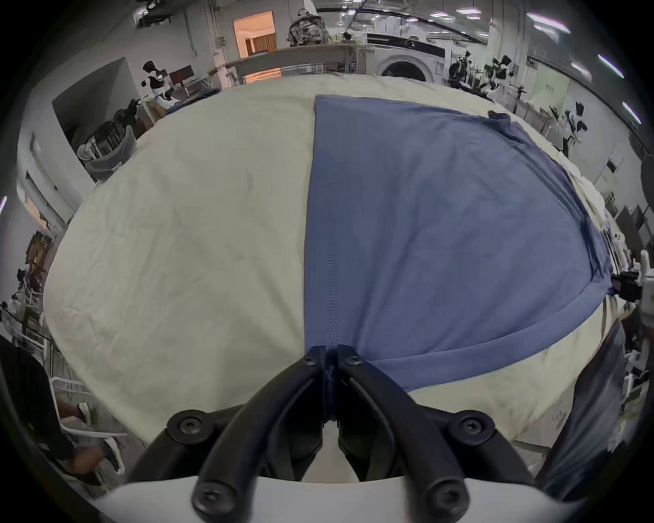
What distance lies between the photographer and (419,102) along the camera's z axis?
28.9 cm

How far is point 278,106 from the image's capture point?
10.76 inches

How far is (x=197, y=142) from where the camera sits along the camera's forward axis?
0.22m

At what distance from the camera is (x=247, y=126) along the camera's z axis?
233 mm

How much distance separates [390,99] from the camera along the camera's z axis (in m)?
0.29

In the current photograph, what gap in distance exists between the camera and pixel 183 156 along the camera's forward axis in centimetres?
20.6

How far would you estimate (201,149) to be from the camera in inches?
8.28
